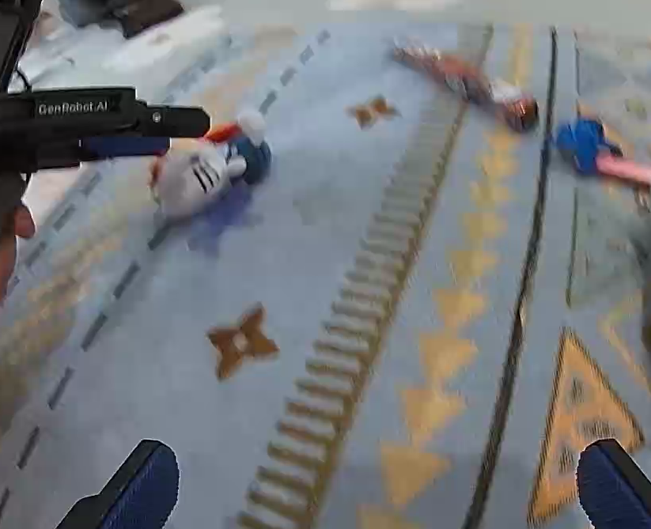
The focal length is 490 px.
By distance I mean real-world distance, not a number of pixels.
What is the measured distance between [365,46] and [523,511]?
0.407m

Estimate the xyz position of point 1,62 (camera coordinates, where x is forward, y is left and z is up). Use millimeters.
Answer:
(182, 157, 99)

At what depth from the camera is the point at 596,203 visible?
0.237 meters

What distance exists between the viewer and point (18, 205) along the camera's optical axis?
8.62 inches

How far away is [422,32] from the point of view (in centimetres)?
42.6

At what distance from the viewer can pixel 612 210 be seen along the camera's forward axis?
23.1cm

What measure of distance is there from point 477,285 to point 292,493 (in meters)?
0.125

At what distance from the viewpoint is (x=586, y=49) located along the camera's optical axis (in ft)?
1.149

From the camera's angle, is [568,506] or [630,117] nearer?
[568,506]

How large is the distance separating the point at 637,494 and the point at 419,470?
109 millimetres

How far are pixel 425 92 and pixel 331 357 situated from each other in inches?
8.95

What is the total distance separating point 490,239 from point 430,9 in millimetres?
349

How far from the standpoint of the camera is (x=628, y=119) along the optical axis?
0.921 ft

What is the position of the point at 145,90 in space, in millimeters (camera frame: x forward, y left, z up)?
(500, 204, 197)

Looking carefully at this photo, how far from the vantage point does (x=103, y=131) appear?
8.17 inches

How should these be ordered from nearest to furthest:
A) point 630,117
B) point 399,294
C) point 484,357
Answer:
point 484,357, point 399,294, point 630,117

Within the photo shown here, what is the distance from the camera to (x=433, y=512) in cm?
15.8

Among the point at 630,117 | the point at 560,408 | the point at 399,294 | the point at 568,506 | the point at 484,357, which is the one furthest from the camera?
the point at 630,117

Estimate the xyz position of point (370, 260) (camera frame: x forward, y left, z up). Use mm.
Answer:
(247, -23, 2)

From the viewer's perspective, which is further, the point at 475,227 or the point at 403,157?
the point at 403,157

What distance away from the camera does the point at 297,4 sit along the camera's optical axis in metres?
0.576

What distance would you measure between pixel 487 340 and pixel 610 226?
0.098 metres

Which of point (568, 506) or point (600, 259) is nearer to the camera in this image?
point (568, 506)
